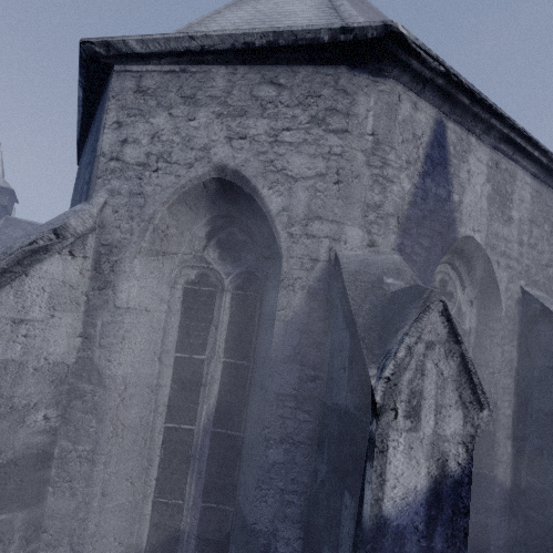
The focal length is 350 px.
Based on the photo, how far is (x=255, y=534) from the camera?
2.58 m

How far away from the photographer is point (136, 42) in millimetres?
3467

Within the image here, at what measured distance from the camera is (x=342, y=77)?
319cm

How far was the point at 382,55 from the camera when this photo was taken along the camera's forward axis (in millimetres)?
3125

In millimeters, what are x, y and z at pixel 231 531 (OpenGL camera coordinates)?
(-399, -2262, -3035)

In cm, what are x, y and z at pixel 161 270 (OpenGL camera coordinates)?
(-107, 4, -336)

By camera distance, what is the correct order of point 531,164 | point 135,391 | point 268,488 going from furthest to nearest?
point 531,164
point 135,391
point 268,488

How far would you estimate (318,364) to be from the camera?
2750mm

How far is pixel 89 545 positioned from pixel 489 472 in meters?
3.88

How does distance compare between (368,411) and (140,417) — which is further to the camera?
(140,417)

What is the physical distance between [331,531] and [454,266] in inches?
120

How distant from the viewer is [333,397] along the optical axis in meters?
2.39

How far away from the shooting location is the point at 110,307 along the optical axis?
3160 mm

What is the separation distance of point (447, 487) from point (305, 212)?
7.06ft

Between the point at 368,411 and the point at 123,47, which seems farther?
the point at 123,47

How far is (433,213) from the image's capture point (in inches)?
134

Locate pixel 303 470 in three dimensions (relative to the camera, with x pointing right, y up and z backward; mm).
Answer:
(204, -1473, -2599)

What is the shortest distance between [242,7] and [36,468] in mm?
5804

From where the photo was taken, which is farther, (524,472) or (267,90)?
(524,472)

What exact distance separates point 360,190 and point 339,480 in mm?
2225

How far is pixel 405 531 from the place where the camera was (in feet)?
5.12

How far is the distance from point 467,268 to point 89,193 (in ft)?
13.2

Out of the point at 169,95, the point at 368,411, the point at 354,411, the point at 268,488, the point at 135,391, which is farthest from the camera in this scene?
the point at 169,95
